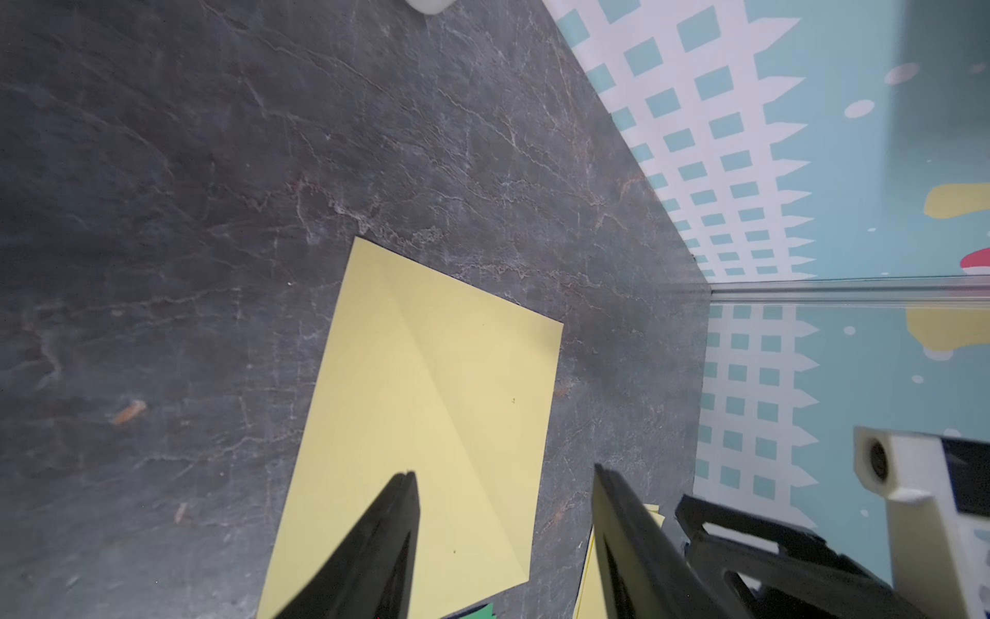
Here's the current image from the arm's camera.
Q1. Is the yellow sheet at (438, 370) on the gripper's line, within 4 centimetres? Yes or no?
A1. No

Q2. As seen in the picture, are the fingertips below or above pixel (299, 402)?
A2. Below

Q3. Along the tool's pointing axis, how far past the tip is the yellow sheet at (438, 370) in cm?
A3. 10.6

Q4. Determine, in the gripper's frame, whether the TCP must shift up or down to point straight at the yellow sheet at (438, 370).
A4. down

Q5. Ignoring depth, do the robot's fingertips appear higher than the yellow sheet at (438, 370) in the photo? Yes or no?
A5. No

